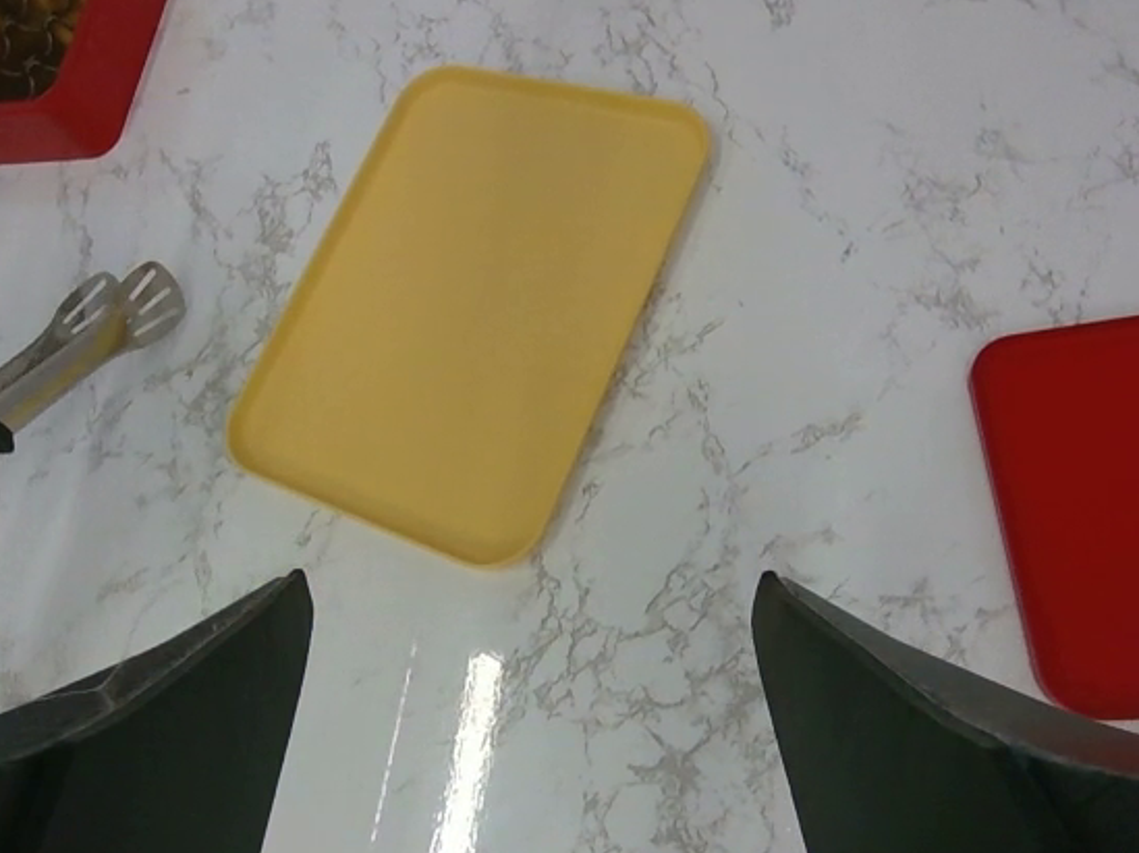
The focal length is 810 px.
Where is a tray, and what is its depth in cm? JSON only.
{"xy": [424, 389], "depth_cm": 48.6}
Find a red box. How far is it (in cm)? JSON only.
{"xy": [73, 119], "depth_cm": 59.7}
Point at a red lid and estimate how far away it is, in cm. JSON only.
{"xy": [1092, 409], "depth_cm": 38.4}
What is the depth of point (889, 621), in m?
0.39
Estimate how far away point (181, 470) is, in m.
0.52
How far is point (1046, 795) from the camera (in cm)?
6.3
